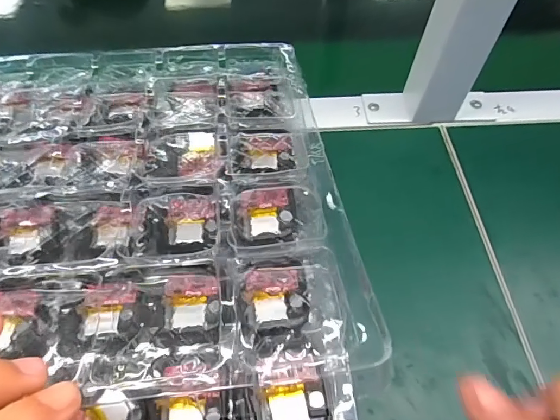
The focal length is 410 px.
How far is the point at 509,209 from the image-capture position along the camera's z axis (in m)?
0.646

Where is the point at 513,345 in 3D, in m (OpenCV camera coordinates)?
(0.154, 0.090, 0.277)

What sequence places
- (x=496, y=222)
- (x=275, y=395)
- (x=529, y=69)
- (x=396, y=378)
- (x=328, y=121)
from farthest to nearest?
1. (x=529, y=69)
2. (x=496, y=222)
3. (x=328, y=121)
4. (x=396, y=378)
5. (x=275, y=395)

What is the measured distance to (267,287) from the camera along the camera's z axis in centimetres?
23.5

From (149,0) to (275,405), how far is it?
1.305 metres

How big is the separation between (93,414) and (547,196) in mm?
599

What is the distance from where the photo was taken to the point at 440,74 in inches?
13.13

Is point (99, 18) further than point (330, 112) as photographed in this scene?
Yes

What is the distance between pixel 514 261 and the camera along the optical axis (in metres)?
0.672

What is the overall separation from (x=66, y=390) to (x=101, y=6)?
1277 mm

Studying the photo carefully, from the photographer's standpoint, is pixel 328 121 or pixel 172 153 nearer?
pixel 172 153

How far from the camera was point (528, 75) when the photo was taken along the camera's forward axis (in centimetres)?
112.5

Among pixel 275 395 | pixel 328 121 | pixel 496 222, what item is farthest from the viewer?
pixel 496 222

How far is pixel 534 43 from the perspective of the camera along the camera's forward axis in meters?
1.142

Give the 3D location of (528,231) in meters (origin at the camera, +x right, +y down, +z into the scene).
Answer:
(0.366, 0.032, 0.621)

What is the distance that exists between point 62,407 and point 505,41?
4.673 feet

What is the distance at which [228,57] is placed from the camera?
1.106 ft

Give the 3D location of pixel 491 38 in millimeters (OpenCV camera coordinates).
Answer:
(156, -126, 312)

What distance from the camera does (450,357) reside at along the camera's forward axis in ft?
0.901

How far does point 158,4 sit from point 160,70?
107.5cm

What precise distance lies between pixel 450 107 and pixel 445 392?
0.767 ft

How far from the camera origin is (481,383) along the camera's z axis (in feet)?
0.405

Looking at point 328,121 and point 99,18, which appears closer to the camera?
point 328,121
